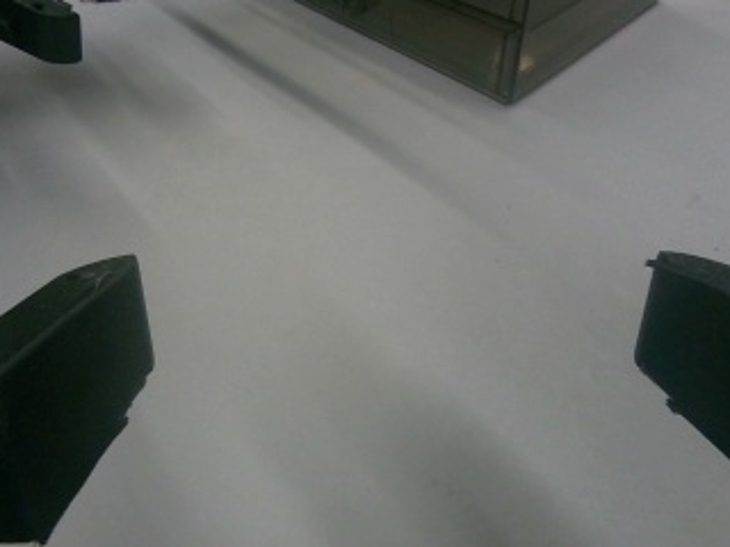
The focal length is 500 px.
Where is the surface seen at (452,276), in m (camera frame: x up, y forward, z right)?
(-0.001, 0.177, 0.031)

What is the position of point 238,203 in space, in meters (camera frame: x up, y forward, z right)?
(0.029, 0.207, -0.053)

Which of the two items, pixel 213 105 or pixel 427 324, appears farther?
pixel 213 105

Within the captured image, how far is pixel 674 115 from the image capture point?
0.725ft

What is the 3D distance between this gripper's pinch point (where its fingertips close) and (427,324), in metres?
0.06

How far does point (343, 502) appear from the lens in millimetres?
135

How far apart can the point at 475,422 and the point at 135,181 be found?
0.18 meters

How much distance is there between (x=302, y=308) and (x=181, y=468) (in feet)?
0.20

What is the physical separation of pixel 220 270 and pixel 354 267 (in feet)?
0.17

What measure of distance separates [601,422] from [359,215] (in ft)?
0.37

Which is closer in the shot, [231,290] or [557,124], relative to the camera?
[231,290]

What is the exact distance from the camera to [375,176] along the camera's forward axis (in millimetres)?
211

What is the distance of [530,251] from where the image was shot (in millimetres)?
181

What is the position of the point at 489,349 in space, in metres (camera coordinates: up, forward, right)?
(-0.024, 0.159, 0.040)

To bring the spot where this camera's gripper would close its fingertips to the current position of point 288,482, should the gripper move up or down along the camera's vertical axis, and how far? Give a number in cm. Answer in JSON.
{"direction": "down", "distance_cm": 5.2}

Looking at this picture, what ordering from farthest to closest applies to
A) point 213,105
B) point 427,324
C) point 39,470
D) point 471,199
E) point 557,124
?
point 213,105
point 557,124
point 471,199
point 427,324
point 39,470

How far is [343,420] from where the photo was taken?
0.487 ft

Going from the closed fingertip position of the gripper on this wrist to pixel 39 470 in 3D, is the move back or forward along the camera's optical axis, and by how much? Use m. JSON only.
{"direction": "back", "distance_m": 0.052}

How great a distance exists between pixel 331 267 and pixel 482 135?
96 mm

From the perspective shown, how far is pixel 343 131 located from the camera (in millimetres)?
231

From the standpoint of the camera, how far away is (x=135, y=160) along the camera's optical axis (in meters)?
0.23

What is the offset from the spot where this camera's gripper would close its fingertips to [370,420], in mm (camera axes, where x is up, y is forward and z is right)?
(-37, 35, -5)

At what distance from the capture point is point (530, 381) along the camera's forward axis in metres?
0.15

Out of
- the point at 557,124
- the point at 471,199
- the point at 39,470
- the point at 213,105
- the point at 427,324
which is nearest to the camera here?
the point at 39,470

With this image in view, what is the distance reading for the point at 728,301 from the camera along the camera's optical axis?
2.59 inches

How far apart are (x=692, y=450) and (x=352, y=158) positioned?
16.1cm

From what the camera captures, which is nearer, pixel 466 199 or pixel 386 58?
pixel 466 199
